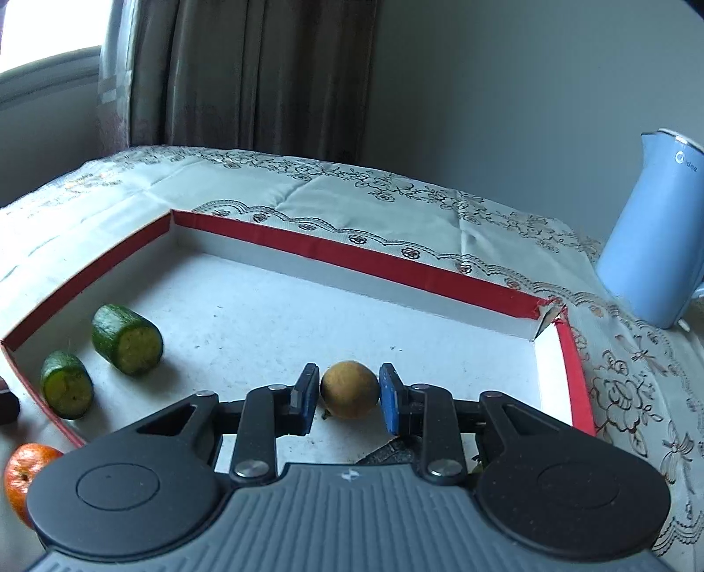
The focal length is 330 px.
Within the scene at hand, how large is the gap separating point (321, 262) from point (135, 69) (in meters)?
0.714

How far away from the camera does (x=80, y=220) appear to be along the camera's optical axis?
0.951ft

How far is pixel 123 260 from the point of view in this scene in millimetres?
207

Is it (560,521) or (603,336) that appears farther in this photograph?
(603,336)

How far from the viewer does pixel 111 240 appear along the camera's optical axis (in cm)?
26.3

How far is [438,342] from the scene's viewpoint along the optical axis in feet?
0.686

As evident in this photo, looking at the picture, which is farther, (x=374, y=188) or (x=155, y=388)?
(x=374, y=188)

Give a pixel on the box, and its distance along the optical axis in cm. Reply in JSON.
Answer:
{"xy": [396, 269], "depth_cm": 22.5}

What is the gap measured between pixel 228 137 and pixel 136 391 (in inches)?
31.92

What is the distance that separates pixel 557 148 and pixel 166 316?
3.535 feet

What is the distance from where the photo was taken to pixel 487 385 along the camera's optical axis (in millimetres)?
185

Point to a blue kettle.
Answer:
(656,233)

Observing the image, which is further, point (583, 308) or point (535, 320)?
point (583, 308)

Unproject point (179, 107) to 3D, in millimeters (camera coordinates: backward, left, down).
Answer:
(-606, 399, -437)

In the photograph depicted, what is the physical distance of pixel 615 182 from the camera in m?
0.718

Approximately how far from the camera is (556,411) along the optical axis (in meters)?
0.157

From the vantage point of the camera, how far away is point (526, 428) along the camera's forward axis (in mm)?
72

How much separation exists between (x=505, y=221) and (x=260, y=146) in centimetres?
73.1

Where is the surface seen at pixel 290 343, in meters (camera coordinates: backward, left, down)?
(-0.193, 0.036, 0.030)
